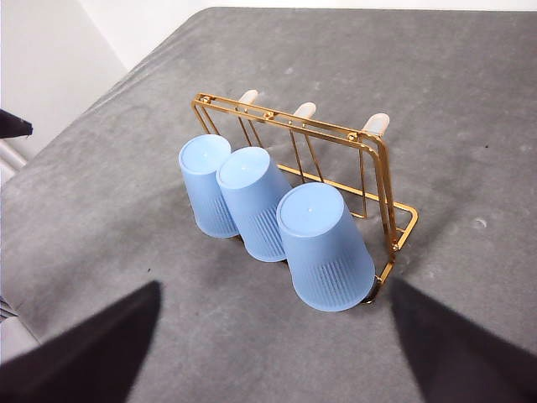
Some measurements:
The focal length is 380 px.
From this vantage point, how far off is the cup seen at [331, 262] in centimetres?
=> About 30.5 centimeters from the camera.
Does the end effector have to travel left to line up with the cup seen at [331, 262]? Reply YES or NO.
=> NO.
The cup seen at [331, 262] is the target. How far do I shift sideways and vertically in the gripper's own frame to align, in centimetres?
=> Go 4.4 centimeters right and 8.5 centimeters down.
